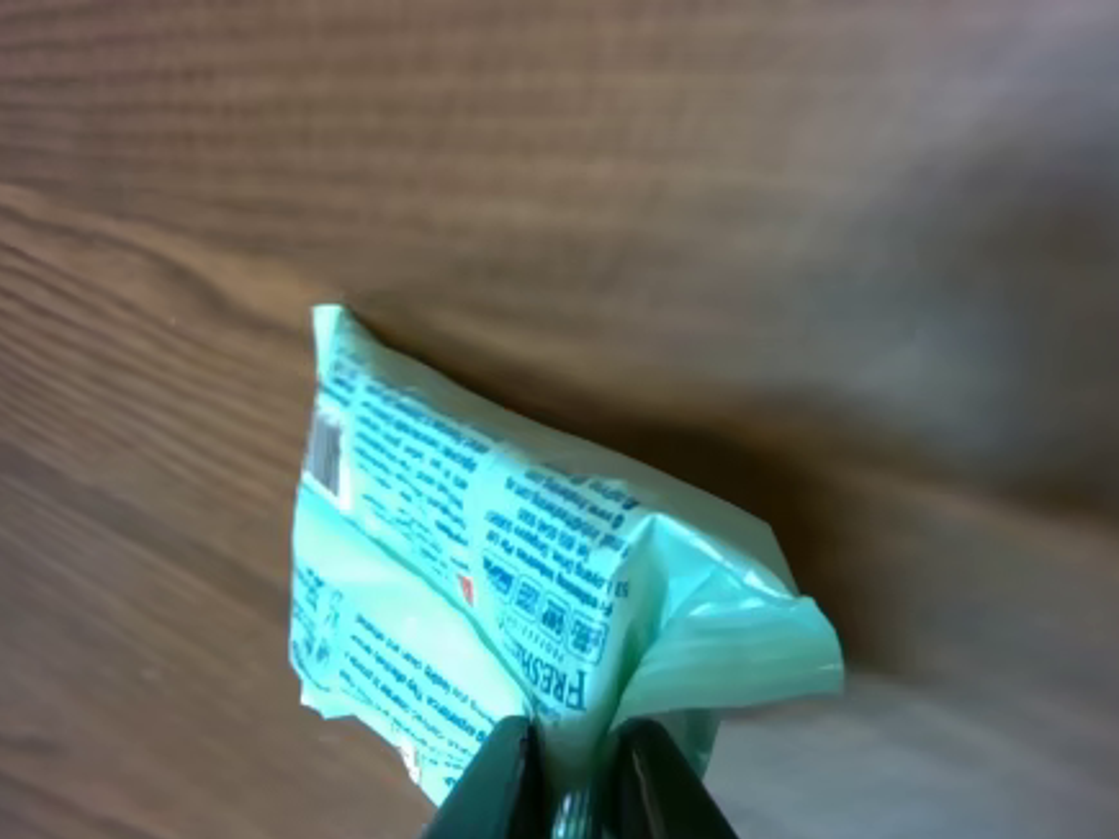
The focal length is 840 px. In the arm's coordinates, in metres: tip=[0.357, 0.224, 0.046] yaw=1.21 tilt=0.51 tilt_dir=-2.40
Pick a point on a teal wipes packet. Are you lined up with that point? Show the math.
Teal wipes packet: at (531, 580)
Where the gripper would land: (577, 766)
Offset right in the picture ~ -0.015 m
Offset up in the picture ~ 0.015 m
Picture right, in the arm's axes = (cos(yaw), sin(yaw)) = (cos(1.21), sin(1.21)) = (0.353, 0.936)
Picture up, in the arm's axes = (-sin(yaw), cos(yaw)) = (-0.936, 0.353)
Move = offset right * picture right + offset up * picture up = -0.015 * (0.353, 0.936) + 0.015 * (-0.936, 0.353) = (-0.019, -0.009) m
New position = tip + move = (0.357, 0.224) + (-0.019, -0.009) = (0.338, 0.215) m
Length of the move = sqrt((-0.019)**2 + (-0.009)**2) = 0.021 m
Lined up (within 0.02 m)? 0.021 >= 0.02, so no
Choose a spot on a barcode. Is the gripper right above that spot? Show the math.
Barcode: at (325, 428)
Where the gripper would land: (577, 766)
Offset right in the picture ~ -0.074 m
Offset up in the picture ~ 0.027 m
Picture right, in the arm's axes = (cos(yaw), sin(yaw)) = (cos(1.21), sin(1.21)) = (0.353, 0.936)
Picture up, in the arm's axes = (-sin(yaw), cos(yaw)) = (-0.936, 0.353)
Move = offset right * picture right + offset up * picture up = -0.074 * (0.353, 0.936) + 0.027 * (-0.936, 0.353) = (-0.051, -0.060) m
New position = tip + move = (0.357, 0.224) + (-0.051, -0.060) = (0.306, 0.164) m
Length of the move = sqrt((-0.051)**2 + (-0.060)**2) = 0.079 m
Lined up (within 0.02 m)? 0.079 >= 0.02, so no
